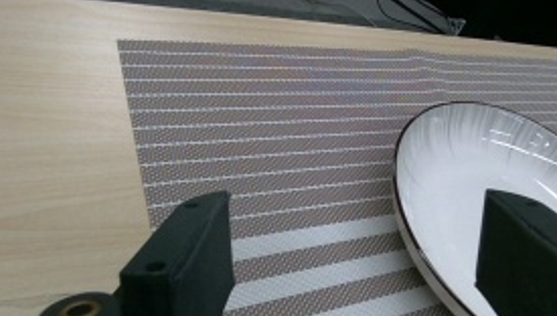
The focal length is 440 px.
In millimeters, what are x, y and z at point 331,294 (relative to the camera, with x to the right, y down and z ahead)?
(26, 67, 210)

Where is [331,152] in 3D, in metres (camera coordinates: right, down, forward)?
(0.033, -0.003, 0.276)

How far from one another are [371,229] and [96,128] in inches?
6.23

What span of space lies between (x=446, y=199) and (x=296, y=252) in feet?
0.36

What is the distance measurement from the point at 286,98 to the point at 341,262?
0.404 ft

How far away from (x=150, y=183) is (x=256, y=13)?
148.7 cm

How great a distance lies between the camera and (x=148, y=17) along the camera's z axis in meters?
0.32

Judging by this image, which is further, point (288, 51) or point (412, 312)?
point (288, 51)

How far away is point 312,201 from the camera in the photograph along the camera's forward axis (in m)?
0.25

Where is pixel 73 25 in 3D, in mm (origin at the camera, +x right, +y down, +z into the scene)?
(-126, -82, 294)

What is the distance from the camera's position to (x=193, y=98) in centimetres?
27.7

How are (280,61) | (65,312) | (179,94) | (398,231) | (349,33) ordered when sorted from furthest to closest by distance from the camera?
(349,33), (280,61), (179,94), (398,231), (65,312)

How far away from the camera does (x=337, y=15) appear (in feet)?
5.78

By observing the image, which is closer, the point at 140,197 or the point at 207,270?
the point at 207,270

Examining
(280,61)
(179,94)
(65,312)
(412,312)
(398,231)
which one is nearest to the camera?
(65,312)

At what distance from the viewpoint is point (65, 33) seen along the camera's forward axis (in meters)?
0.29

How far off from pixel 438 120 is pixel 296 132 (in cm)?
9.3

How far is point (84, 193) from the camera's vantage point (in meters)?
0.22

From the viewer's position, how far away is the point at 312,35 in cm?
35.7

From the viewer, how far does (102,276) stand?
192 millimetres

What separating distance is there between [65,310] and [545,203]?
30.8 cm

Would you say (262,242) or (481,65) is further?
(481,65)

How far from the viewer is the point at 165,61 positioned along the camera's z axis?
29.3 cm
